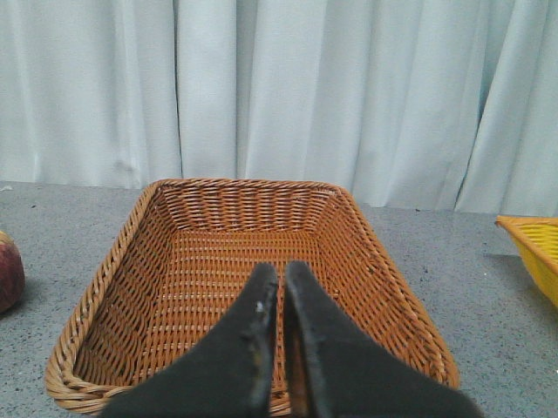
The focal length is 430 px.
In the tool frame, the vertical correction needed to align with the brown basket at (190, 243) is 0.154 m down.
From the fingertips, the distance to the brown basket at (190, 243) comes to 0.386 m.
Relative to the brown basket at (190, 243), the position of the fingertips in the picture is lower.
